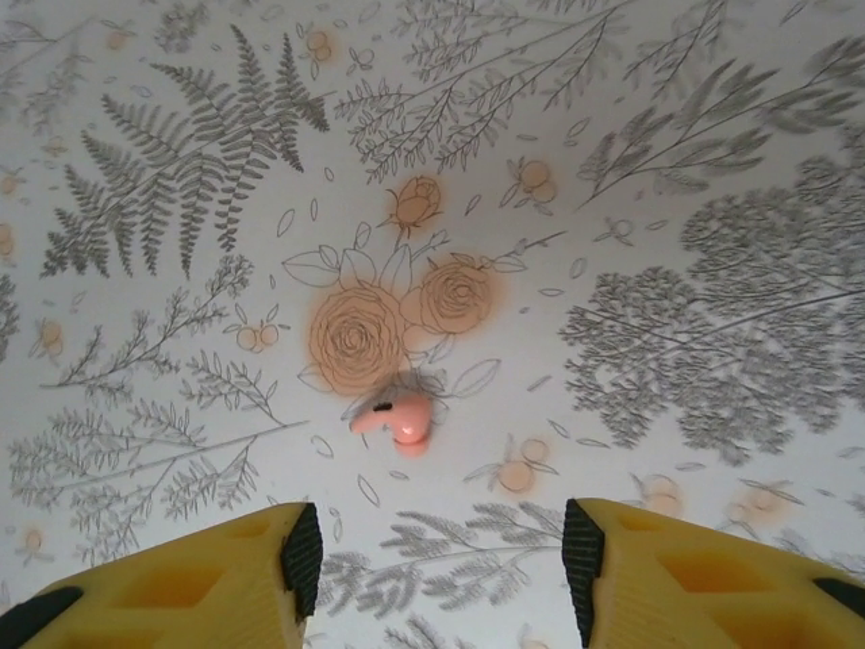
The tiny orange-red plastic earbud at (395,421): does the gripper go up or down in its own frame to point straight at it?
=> Down.
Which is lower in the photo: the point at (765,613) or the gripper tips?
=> The point at (765,613).
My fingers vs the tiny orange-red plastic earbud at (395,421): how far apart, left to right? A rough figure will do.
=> Left 15 mm.
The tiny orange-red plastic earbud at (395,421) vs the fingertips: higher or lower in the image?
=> Higher.
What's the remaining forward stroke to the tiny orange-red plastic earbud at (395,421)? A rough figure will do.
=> 81 mm.
